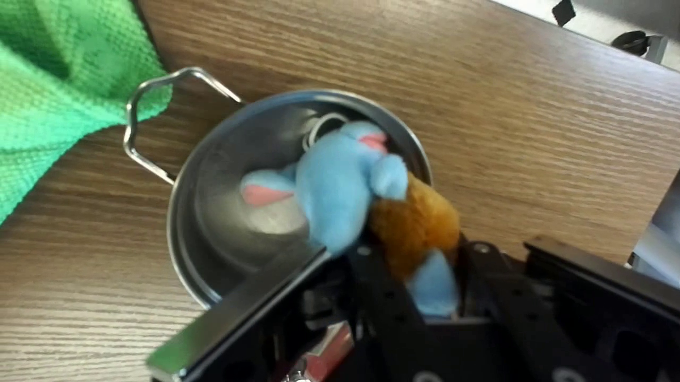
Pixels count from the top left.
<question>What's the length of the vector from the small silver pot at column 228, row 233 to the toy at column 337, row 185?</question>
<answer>Approx. 61 millimeters.</answer>
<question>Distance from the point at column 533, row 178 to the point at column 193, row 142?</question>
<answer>Approx. 173 millimeters.</answer>
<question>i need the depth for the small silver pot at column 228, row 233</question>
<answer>Approx. 170 millimeters.</answer>
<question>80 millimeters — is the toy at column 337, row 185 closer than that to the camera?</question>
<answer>No.</answer>
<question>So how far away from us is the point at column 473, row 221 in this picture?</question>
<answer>Approx. 212 millimeters.</answer>
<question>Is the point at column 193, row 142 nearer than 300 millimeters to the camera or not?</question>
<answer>Yes.</answer>
